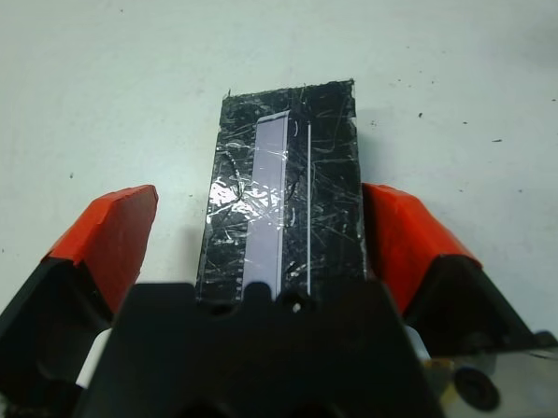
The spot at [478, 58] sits 16 cm from the camera.
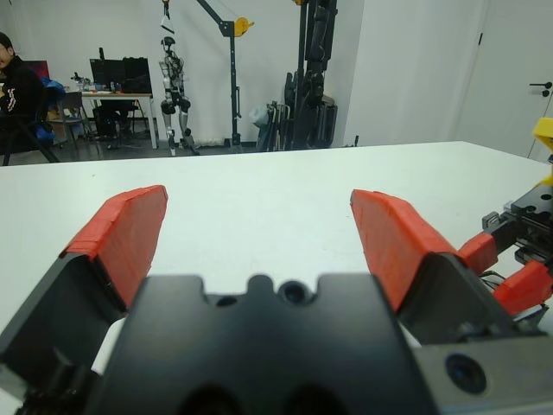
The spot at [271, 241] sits 33 cm from the camera.
